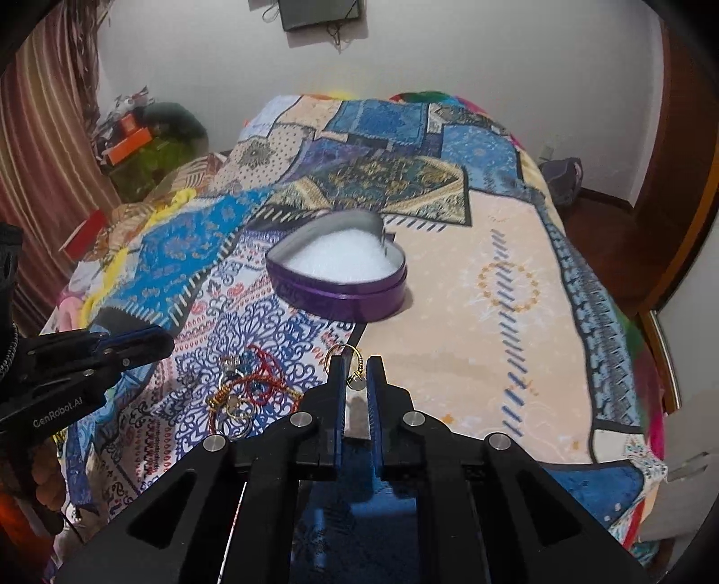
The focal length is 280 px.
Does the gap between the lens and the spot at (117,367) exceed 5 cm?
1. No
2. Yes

2.

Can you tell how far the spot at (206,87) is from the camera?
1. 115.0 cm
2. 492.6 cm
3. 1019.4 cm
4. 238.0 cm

1.

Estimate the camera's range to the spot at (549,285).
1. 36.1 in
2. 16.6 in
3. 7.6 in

3.

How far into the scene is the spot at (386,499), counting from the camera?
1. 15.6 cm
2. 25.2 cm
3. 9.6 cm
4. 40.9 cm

3.

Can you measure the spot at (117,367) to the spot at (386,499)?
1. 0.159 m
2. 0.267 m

1.

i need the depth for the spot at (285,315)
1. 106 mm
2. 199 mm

2.

